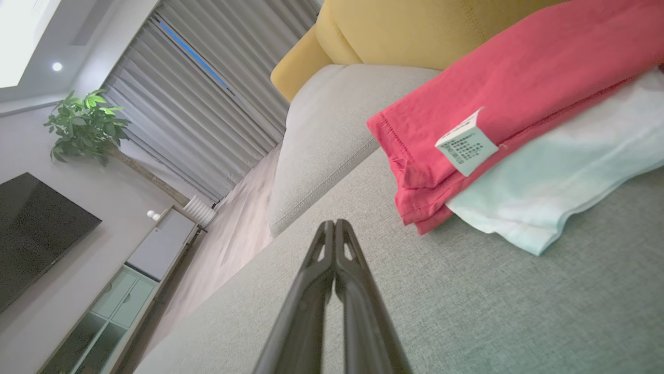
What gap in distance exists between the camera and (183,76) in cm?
312.7

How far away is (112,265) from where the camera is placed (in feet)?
7.262

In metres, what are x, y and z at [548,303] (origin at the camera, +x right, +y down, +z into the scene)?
(0.109, 0.048, 0.125)

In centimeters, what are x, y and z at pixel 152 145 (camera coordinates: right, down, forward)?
(-248.8, -85.7, 348.2)

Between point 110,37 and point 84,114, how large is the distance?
41.89 inches

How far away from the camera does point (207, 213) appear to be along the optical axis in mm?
3249

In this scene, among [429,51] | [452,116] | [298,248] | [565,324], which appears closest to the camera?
[565,324]

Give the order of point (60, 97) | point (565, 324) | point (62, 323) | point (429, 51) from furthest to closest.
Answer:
point (60, 97) > point (62, 323) > point (429, 51) > point (565, 324)

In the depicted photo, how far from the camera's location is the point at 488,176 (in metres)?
0.165

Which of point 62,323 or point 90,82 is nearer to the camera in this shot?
point 62,323

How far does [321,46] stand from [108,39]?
8.464 ft

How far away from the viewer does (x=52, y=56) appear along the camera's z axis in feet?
7.973

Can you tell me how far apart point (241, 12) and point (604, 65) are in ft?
12.110

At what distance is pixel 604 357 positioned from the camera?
0.101 metres

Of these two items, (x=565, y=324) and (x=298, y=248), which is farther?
(x=298, y=248)

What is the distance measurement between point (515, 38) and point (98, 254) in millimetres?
3022

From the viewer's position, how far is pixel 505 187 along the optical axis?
0.162m

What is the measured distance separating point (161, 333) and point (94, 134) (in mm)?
2204

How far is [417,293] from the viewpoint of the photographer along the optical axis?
0.570 feet

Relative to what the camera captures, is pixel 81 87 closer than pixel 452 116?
No

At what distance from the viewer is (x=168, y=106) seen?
128.95 inches

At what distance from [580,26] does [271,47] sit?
3.550 meters

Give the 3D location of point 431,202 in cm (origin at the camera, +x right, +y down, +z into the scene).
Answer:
(7.1, -0.4, 18.2)
